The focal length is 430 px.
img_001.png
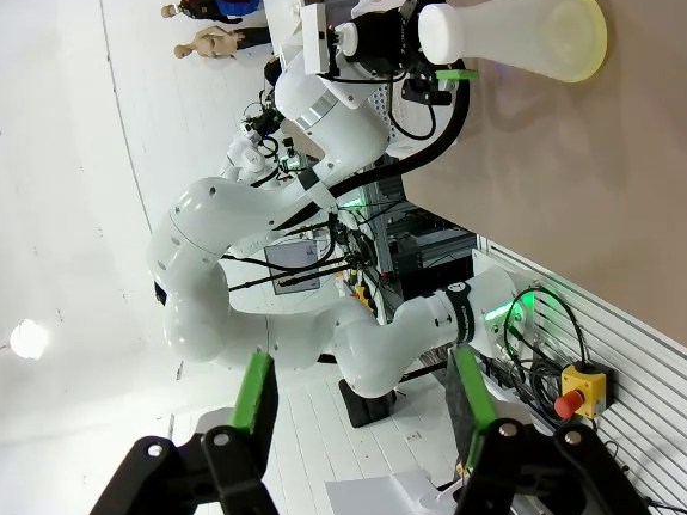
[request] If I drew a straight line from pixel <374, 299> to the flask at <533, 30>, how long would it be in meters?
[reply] roughly 1.73 metres
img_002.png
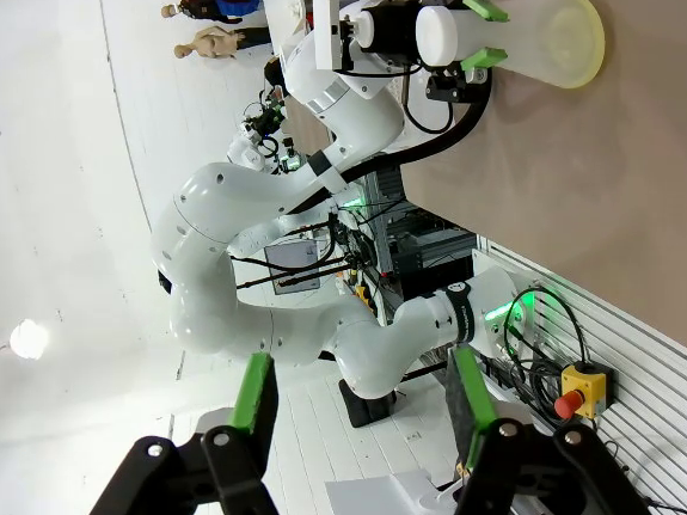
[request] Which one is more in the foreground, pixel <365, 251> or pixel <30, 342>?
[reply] pixel <365, 251>
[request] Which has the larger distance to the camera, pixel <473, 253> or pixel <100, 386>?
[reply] pixel <100, 386>
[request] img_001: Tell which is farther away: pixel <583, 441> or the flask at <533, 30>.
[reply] the flask at <533, 30>
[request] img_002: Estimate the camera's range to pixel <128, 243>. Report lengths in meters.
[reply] roughly 4.19 metres
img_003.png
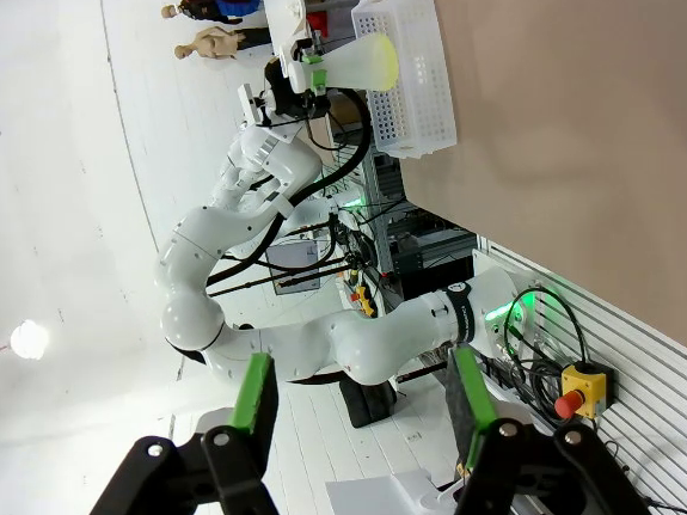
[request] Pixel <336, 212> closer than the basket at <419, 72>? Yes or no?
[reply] no
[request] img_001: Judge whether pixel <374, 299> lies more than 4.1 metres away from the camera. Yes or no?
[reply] no
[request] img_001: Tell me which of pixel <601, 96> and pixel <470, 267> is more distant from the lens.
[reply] pixel <470, 267>
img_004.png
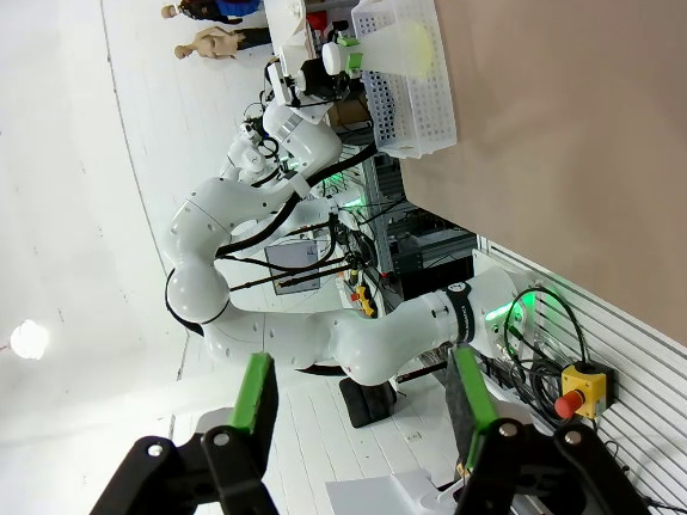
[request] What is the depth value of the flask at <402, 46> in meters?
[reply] roughly 0.60 metres
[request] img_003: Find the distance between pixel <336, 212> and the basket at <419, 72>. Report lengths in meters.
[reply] roughly 1.27 metres
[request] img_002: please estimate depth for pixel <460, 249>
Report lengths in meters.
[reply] roughly 2.25 metres
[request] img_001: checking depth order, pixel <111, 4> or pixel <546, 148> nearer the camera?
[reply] pixel <546, 148>
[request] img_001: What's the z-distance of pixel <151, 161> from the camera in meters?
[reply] roughly 4.06 metres
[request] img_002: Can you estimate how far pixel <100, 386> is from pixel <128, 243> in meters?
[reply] roughly 1.56 metres
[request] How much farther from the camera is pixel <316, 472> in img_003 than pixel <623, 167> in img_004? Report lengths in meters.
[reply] 2.45 metres
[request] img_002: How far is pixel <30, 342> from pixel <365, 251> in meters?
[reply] roughly 2.82 metres
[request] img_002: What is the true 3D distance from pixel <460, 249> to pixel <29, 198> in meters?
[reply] roughly 4.18 metres
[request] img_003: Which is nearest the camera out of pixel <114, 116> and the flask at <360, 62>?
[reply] the flask at <360, 62>
